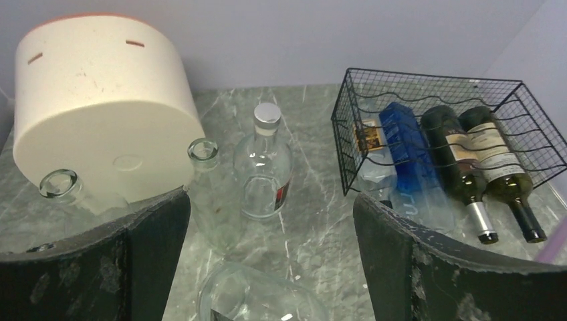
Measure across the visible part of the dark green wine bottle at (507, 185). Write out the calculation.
Actual span ≈ 28.9 cm
Endpoints: (465, 111), (540, 241)
Span in the image = sqrt((540 - 465)^2 + (241 - 111)^2) = 150 px
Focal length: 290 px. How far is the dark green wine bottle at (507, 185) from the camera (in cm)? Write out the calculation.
Depth = focal length * actual span / span in the image = 290 * 28.9 / 150 = 55.9 cm
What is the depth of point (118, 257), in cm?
8.1
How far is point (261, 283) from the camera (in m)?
0.457
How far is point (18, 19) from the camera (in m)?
0.494
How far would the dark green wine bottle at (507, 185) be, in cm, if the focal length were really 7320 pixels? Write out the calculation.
Depth = focal length * actual span / span in the image = 7320 * 28.9 / 150 = 1410.3 cm
